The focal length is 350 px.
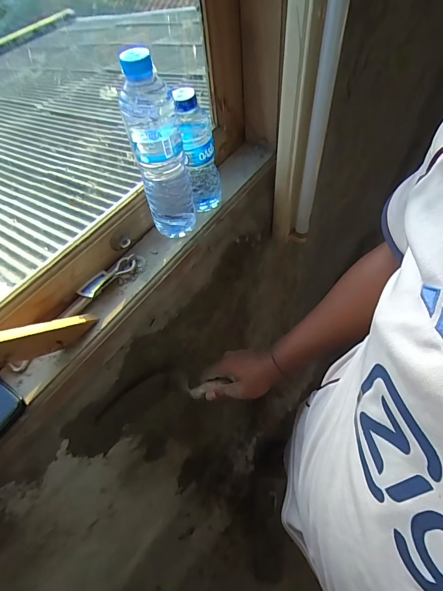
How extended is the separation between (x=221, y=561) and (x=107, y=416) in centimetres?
93.4

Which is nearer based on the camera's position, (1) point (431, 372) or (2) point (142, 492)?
(1) point (431, 372)

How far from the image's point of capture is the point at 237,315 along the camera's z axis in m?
0.755

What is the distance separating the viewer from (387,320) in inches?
9.02

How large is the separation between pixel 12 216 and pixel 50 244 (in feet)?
1.483

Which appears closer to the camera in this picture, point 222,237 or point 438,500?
point 438,500

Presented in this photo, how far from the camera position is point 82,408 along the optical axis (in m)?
0.473

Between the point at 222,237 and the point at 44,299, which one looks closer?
the point at 44,299

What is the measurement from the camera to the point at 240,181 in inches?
22.76

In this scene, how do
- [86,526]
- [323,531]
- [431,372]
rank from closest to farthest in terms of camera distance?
1. [431,372]
2. [323,531]
3. [86,526]

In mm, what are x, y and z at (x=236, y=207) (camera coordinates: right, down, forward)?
(24, -144, 568)

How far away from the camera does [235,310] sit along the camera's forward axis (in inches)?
28.69

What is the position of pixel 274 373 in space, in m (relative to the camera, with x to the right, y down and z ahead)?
(0.082, 0.122, 0.542)

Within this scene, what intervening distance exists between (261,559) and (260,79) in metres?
1.327

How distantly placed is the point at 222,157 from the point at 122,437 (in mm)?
509

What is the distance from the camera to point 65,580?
684mm

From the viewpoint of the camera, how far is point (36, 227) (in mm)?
2107

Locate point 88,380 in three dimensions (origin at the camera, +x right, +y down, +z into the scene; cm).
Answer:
(-17.6, 11.2, 46.0)

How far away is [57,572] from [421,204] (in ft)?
2.708

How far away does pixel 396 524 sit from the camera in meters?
0.225

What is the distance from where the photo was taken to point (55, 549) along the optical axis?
1.915 ft

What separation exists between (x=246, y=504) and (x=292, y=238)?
3.230 feet

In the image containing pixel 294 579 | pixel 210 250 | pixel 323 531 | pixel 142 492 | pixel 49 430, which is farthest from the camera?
pixel 294 579
